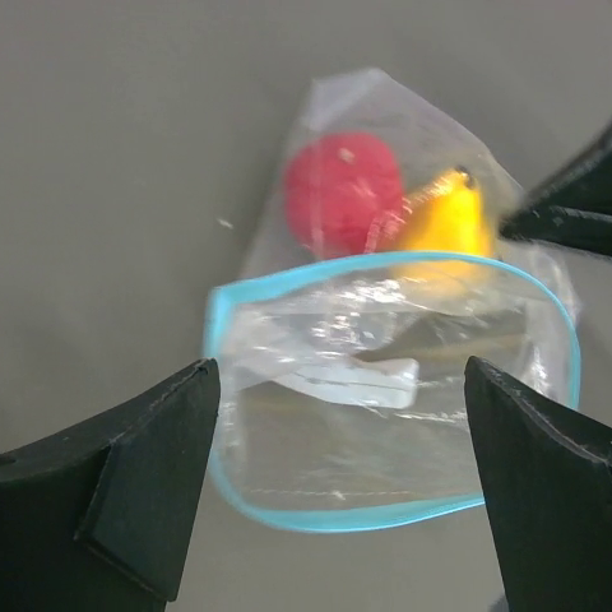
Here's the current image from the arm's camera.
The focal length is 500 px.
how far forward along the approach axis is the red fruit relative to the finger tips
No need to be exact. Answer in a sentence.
The gripper's remaining advance to be level with the red fruit is 150 millimetres.
